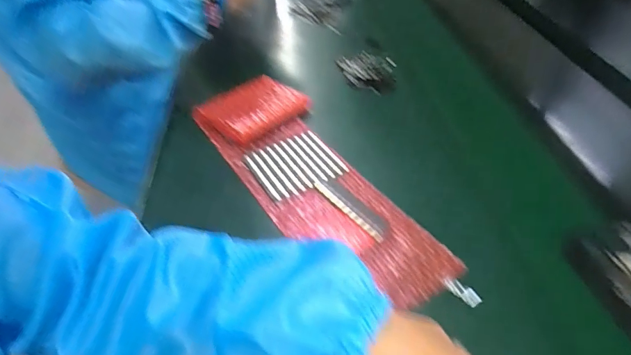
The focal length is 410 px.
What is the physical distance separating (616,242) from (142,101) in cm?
72.3

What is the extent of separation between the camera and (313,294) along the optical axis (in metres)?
0.227

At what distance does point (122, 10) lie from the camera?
501 mm

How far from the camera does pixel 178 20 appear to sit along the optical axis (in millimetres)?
520

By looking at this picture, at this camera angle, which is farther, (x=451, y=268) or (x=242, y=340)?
(x=451, y=268)

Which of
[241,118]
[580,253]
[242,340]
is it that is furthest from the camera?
[241,118]

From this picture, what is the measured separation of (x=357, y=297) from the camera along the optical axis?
230 millimetres

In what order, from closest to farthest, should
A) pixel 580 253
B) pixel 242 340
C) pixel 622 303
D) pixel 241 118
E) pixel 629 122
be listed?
pixel 242 340 → pixel 622 303 → pixel 580 253 → pixel 241 118 → pixel 629 122

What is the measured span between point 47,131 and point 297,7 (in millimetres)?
525

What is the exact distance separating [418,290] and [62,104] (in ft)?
2.109

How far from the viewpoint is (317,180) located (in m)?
0.456

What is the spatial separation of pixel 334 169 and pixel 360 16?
526 millimetres

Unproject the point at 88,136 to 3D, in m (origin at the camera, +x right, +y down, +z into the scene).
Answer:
(-0.395, -0.071, 0.703)

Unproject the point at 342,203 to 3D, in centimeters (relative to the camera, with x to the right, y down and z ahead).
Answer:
(2.8, 2.8, 42.6)

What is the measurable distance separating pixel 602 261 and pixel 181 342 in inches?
13.76

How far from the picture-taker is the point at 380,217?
41.5 cm

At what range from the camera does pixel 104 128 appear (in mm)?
708

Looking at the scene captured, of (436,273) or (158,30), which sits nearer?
(436,273)

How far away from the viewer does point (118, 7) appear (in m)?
0.502

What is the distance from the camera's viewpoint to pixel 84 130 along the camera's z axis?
0.698 m

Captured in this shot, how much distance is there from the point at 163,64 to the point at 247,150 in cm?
16.7

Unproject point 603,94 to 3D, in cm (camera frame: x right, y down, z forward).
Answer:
(42.3, -12.2, 59.9)

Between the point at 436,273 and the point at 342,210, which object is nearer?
the point at 436,273
